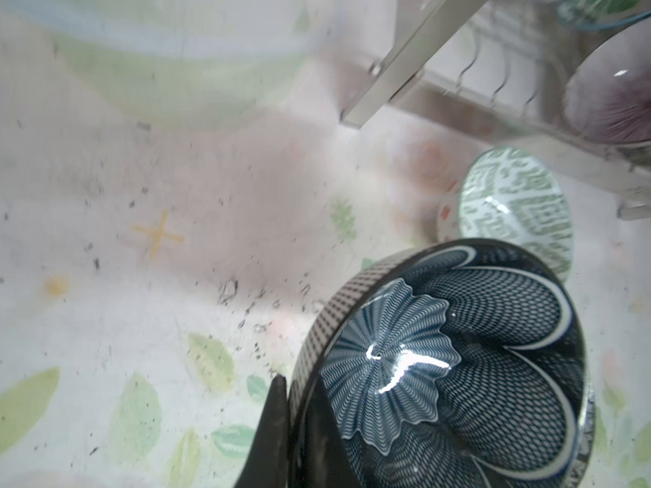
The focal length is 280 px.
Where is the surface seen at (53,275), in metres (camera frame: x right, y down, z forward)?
(-0.167, 0.018, 0.154)

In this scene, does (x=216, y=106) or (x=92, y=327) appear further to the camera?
(x=216, y=106)

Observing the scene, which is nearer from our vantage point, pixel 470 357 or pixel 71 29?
pixel 470 357

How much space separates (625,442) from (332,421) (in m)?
0.445

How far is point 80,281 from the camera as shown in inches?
6.26

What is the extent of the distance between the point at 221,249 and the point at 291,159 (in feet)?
0.287

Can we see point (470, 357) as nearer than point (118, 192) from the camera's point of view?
Yes

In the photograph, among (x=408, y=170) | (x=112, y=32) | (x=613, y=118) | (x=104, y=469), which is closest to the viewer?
(x=104, y=469)

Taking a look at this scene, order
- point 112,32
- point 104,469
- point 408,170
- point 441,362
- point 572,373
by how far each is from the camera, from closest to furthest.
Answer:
point 572,373
point 441,362
point 104,469
point 112,32
point 408,170

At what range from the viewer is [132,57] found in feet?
0.594

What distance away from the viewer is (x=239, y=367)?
193 millimetres

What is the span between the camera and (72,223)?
16.0 centimetres

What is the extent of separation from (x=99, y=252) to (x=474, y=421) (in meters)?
0.222

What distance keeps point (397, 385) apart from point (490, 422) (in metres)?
0.037

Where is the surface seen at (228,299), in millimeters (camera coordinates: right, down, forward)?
(-70, 37, 193)

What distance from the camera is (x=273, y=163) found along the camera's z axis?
21.5 centimetres

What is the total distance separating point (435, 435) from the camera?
13.4 cm

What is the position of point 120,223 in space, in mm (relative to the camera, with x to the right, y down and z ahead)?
(-136, -13, 170)

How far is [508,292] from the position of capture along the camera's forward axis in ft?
0.369

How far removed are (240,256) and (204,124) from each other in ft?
0.314

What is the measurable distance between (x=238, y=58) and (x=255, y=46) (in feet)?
0.062

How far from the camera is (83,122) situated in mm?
166

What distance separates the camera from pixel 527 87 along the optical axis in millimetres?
341
